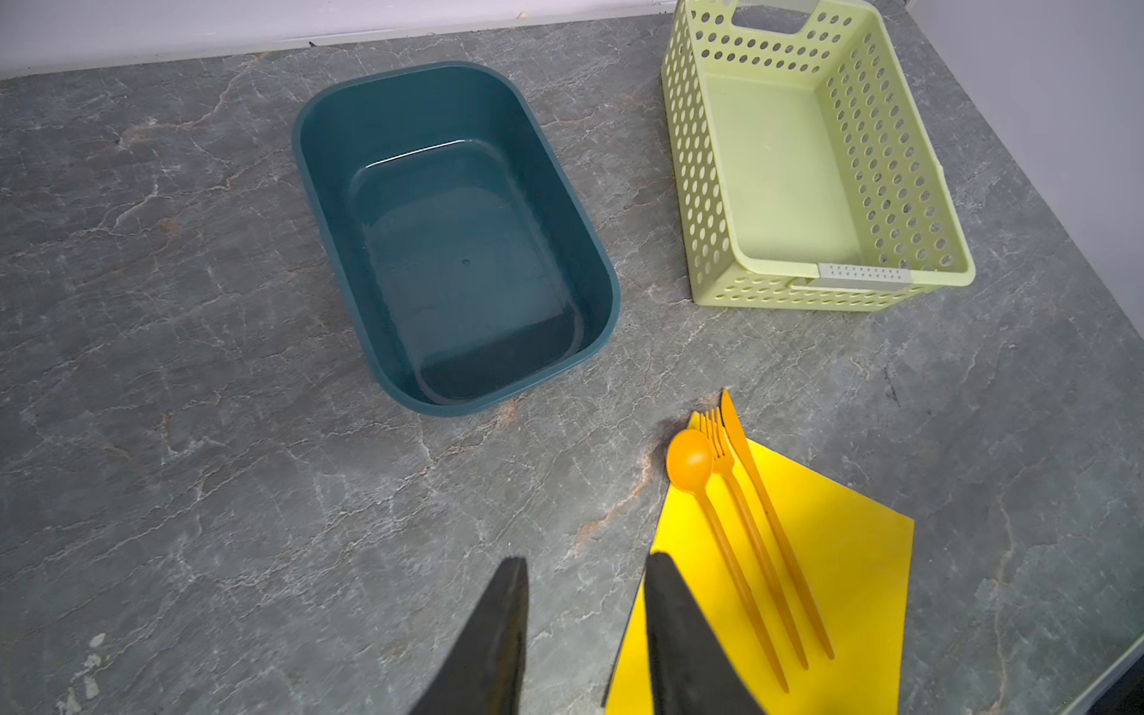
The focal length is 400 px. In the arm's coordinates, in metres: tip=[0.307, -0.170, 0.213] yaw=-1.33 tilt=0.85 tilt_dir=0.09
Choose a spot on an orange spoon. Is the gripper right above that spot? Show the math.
Orange spoon: pixel (689, 450)
Spot straight below the gripper: (525, 543)
Gap right in the picture: about 0.115 m
Gap up in the picture: about 0.058 m
Picture right, in the arm's axes = (cos(yaw), sin(yaw)) = (cos(-1.33), sin(-1.33)) = (0.238, -0.971)
Picture up, in the arm's axes = (-sin(yaw), cos(yaw)) = (0.971, 0.238)
Move = gap right * picture right + gap up * picture up = 0.115 * (0.238, -0.971) + 0.058 * (0.971, 0.238) = (0.084, -0.098) m
New position = tip + move = (0.307, -0.170) + (0.084, -0.098) = (0.391, -0.268) m
Distance to move = sqrt(0.084^2 + (-0.098)^2) = 0.129 m
Lined up (within 0.02 m)? 0.129 >= 0.02, so no
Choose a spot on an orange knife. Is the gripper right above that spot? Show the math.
Orange knife: pixel (736, 435)
Spot straight below the gripper: (525, 543)
Gap right in the picture: about 0.163 m
Gap up in the picture: about 0.072 m
Picture right, in the arm's axes = (cos(yaw), sin(yaw)) = (cos(-1.33), sin(-1.33)) = (0.238, -0.971)
Picture up, in the arm's axes = (-sin(yaw), cos(yaw)) = (0.971, 0.238)
Move = gap right * picture right + gap up * picture up = 0.163 * (0.238, -0.971) + 0.072 * (0.971, 0.238) = (0.109, -0.141) m
New position = tip + move = (0.307, -0.170) + (0.109, -0.141) = (0.416, -0.311) m
Distance to move = sqrt(0.109^2 + (-0.141)^2) = 0.178 m
Lined up (within 0.02 m)? 0.178 >= 0.02, so no
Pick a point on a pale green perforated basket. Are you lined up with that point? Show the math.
Pale green perforated basket: pixel (820, 217)
Spot straight below the gripper: (525, 543)
Gap right in the picture: about 0.285 m
Gap up in the picture: about 0.284 m
Picture right, in the arm's axes = (cos(yaw), sin(yaw)) = (cos(-1.33), sin(-1.33)) = (0.238, -0.971)
Picture up, in the arm's axes = (-sin(yaw), cos(yaw)) = (0.971, 0.238)
Move = gap right * picture right + gap up * picture up = 0.285 * (0.238, -0.971) + 0.284 * (0.971, 0.238) = (0.344, -0.209) m
New position = tip + move = (0.307, -0.170) + (0.344, -0.209) = (0.651, -0.379) m
Distance to move = sqrt(0.344^2 + (-0.209)^2) = 0.403 m
Lined up (within 0.02 m)? 0.403 >= 0.02, so no
